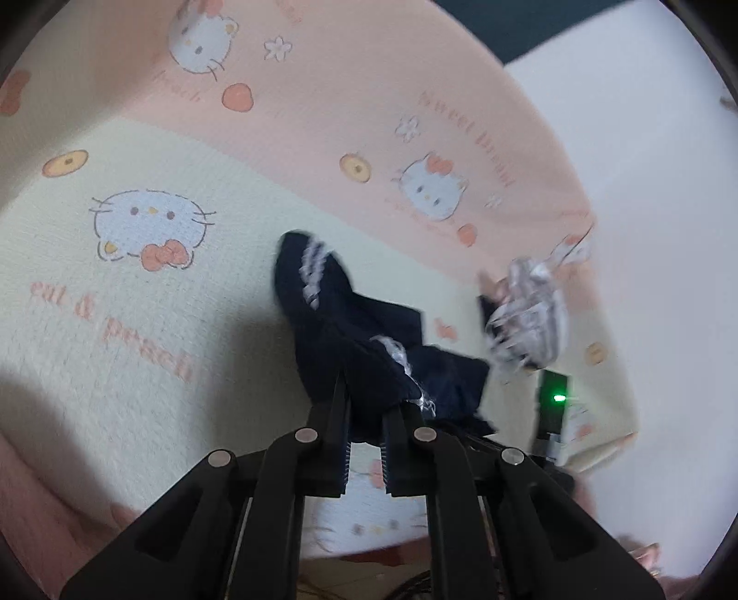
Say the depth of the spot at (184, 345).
190 millimeters.

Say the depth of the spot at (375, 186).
544 millimeters.

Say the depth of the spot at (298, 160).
427 millimeters.

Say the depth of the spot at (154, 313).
183 millimeters.

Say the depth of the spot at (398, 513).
222 millimeters.

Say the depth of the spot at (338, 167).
491 millimeters.

